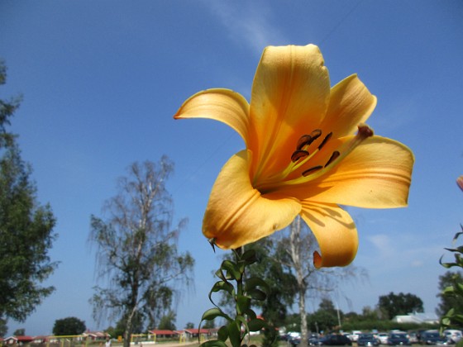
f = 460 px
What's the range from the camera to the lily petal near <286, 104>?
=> 35.8 cm
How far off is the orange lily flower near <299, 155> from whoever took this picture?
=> 36.0 cm
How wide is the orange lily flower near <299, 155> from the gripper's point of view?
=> 16.4 cm
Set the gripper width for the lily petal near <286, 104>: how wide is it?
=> 5.9 cm
